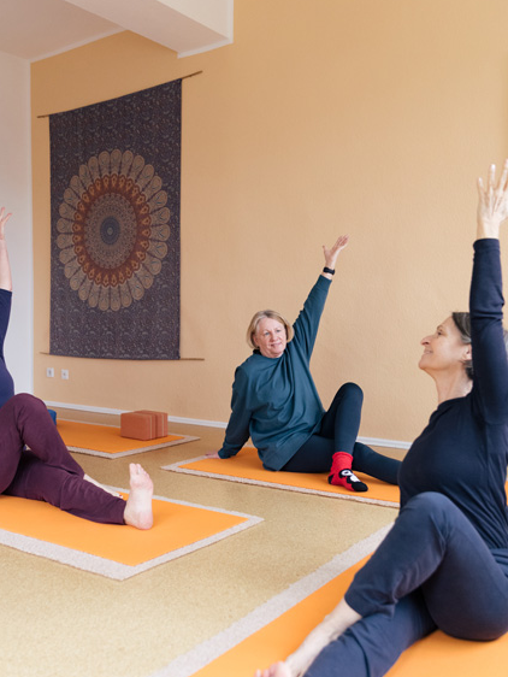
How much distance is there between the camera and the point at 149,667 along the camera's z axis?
150 cm

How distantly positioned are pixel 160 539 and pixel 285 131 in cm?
312

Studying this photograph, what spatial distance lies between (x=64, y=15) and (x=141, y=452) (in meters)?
3.46

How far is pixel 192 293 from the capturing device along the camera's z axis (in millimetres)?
5130

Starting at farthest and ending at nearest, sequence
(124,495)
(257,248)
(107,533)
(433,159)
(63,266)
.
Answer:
1. (63,266)
2. (257,248)
3. (433,159)
4. (124,495)
5. (107,533)

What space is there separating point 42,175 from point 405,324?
12.2ft

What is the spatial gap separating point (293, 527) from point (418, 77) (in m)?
2.85

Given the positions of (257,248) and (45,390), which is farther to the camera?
(45,390)

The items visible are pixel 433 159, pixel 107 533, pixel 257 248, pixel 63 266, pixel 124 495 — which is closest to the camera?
pixel 107 533

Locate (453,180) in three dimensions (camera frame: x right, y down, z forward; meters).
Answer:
(1.14, -0.90, 4.00)

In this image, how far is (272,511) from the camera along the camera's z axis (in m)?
2.77

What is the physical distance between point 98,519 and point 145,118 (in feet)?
12.2

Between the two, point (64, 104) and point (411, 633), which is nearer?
point (411, 633)

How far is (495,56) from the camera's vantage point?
3872 mm

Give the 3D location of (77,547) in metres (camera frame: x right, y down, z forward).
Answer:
(-0.58, 0.69, 2.25)

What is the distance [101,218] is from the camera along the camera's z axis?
5.69 meters

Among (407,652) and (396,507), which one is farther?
(396,507)

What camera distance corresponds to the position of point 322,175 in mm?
4485

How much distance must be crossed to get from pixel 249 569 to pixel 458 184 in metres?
2.72

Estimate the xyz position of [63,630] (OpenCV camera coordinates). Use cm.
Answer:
(-47, 73, 168)

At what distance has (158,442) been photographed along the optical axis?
169 inches

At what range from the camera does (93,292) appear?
5.76m

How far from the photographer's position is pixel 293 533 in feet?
8.12
